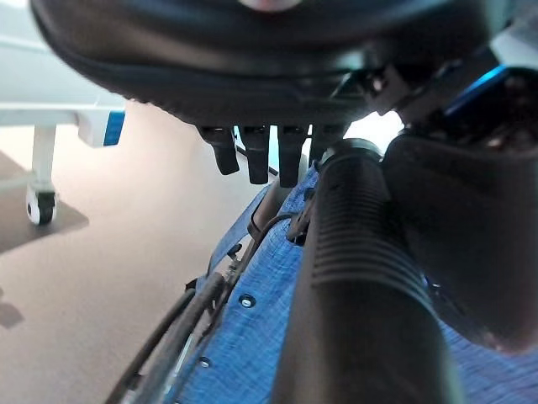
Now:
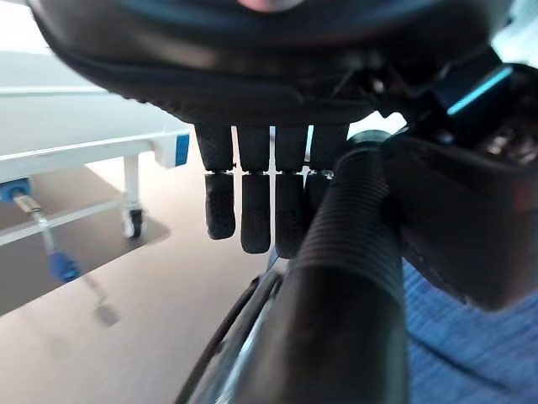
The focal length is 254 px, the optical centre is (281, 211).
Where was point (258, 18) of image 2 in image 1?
on the gripper
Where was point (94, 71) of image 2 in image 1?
on the gripper
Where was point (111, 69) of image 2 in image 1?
on the gripper
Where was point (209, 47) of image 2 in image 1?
on the gripper
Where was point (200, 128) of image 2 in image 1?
on the gripper
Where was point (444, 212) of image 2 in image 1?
on the gripper
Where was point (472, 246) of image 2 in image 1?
on the gripper
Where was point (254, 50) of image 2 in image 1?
on the gripper
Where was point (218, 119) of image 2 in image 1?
on the gripper
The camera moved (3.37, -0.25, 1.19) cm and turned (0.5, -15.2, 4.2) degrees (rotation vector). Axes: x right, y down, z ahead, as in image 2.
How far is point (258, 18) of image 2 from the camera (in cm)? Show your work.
In image 1: it moves with the camera, so can't triangulate
Estimated depth ~ 4.7 cm
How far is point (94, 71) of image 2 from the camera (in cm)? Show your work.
In image 1: it moves with the camera, so can't triangulate
Estimated depth ~ 5.4 cm
